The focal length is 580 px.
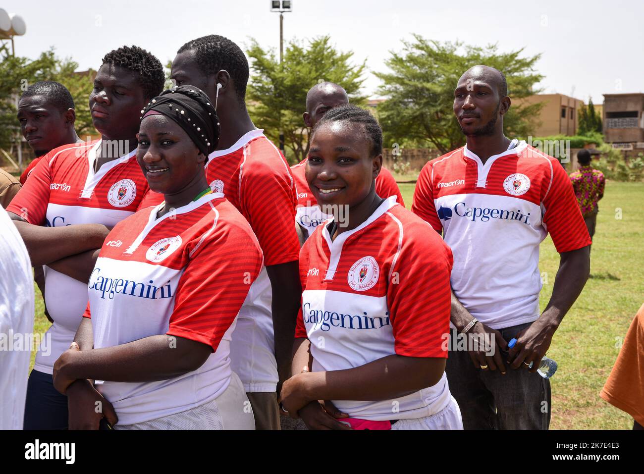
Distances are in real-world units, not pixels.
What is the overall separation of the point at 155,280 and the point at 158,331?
0.60 feet

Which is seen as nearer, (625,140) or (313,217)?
(313,217)

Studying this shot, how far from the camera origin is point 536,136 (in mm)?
47875

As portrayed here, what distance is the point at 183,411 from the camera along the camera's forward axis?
2.06 metres

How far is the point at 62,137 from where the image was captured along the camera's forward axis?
12.1 feet

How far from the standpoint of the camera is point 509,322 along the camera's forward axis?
301 centimetres

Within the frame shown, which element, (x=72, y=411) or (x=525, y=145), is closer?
(x=72, y=411)

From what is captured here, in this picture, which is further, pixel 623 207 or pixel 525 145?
pixel 623 207

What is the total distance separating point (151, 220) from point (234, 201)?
497mm

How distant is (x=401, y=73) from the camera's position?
124 ft

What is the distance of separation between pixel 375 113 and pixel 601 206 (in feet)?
61.9

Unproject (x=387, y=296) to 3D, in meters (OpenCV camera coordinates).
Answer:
(0.24, 0.21, 2.06)

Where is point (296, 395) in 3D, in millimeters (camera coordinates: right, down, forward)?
(-95, 599, 2176)

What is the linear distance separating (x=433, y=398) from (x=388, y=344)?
306 millimetres

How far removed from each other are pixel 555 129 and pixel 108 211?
5886cm

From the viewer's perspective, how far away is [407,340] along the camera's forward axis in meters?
1.99

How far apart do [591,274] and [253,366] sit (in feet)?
30.6

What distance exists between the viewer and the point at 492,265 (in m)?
3.03

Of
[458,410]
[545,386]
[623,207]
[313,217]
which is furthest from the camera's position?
[623,207]

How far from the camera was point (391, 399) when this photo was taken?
212cm

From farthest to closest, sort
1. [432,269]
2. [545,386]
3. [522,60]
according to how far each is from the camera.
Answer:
[522,60] > [545,386] > [432,269]

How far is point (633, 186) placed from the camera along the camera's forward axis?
31469 millimetres

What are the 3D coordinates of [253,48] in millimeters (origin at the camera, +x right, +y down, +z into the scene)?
(-4109, -11304, 34469)
